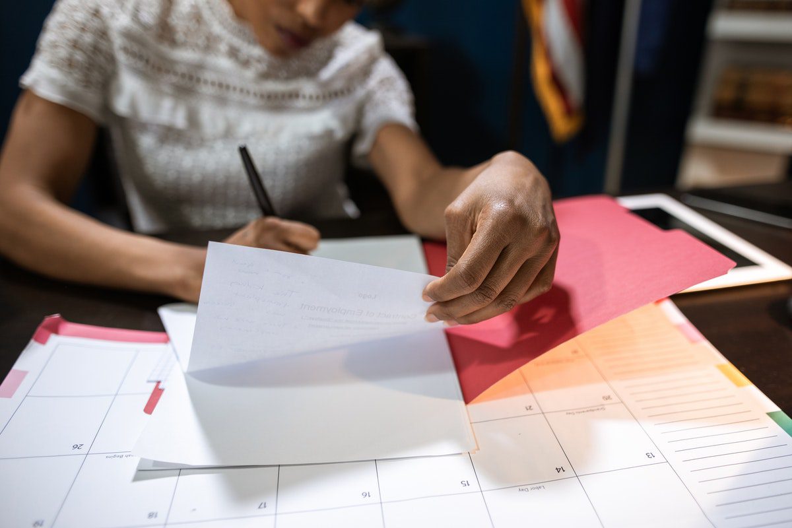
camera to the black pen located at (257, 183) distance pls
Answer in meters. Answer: Depth: 0.598 meters.
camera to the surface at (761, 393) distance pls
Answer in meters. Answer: Depth: 0.462 meters.
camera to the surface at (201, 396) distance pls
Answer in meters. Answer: Depth: 0.457 meters.
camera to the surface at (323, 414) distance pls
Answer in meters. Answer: Depth: 0.444 meters.
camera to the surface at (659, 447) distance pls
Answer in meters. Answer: Depth: 0.419 meters.
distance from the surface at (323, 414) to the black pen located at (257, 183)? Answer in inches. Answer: 10.3 inches or so.
